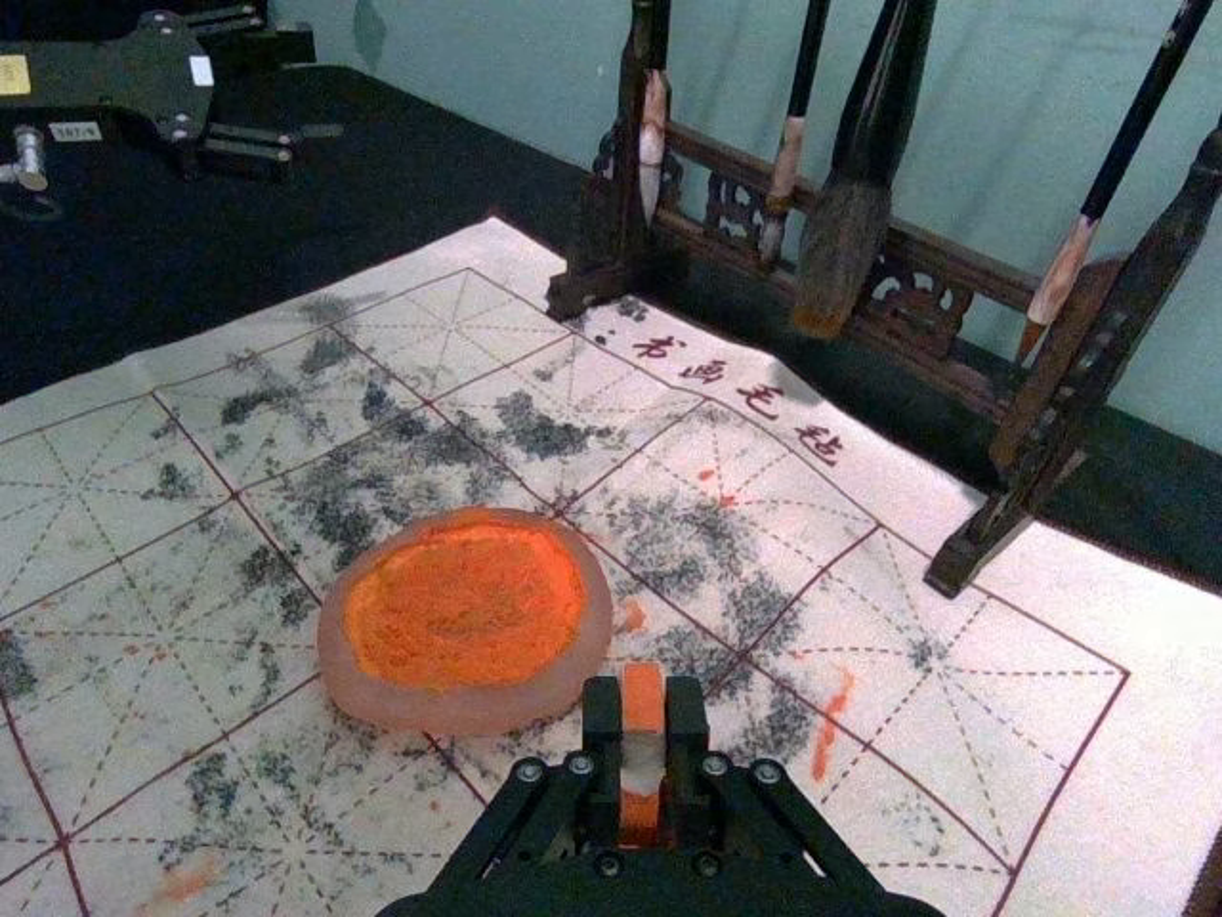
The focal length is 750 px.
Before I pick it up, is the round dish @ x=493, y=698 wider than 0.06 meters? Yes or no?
Yes
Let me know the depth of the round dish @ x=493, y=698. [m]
0.244 meters
